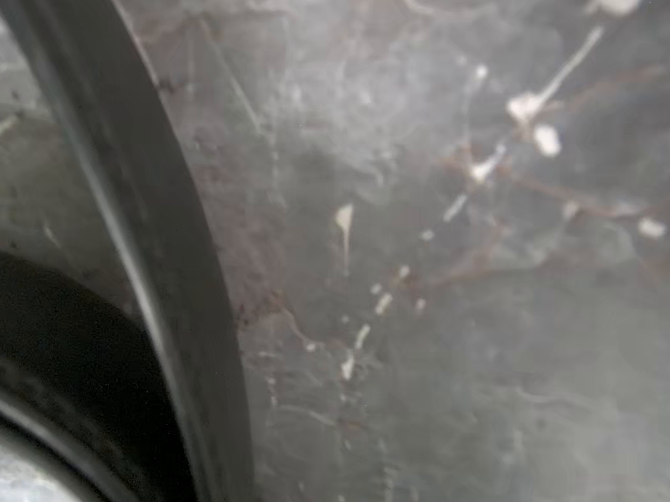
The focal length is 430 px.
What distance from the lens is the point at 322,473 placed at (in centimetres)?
8.8

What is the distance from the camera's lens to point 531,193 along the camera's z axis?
0.265 ft

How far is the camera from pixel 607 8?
0.077 metres

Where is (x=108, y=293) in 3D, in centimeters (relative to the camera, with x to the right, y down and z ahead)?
(-4.5, 0.8, 7.9)

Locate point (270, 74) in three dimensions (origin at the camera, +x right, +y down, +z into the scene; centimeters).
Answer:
(-1.1, -2.7, 7.4)

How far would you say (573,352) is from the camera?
0.086 metres

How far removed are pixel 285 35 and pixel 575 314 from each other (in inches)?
2.57

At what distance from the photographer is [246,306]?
8.1cm

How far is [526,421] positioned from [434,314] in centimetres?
2.6

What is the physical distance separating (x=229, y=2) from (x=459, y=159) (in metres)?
0.044

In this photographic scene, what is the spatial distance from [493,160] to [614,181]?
18mm

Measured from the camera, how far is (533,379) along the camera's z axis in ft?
0.285

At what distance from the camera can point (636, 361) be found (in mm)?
87

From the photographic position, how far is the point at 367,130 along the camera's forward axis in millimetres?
77

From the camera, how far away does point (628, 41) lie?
0.255ft

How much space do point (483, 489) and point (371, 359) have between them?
0.033 m

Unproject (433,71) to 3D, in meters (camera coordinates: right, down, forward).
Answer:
(0.014, -0.026, 0.076)
